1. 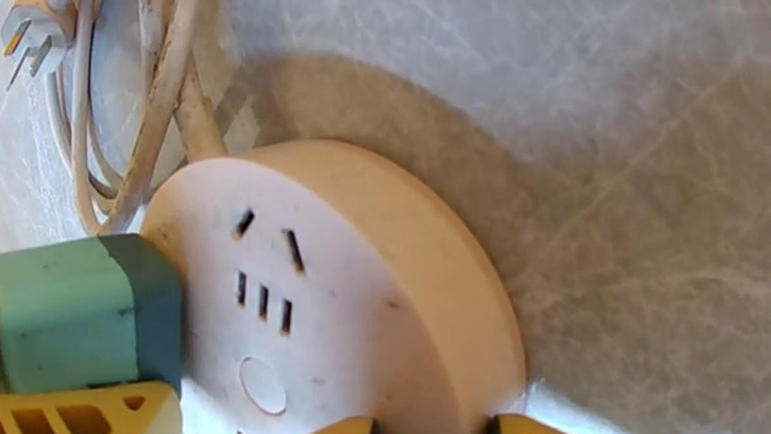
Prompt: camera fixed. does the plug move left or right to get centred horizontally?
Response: right

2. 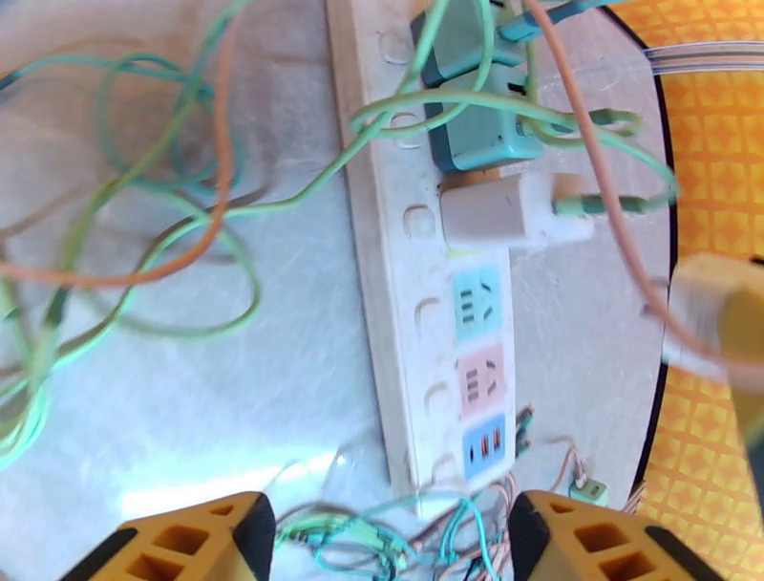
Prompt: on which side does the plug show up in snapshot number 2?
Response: right

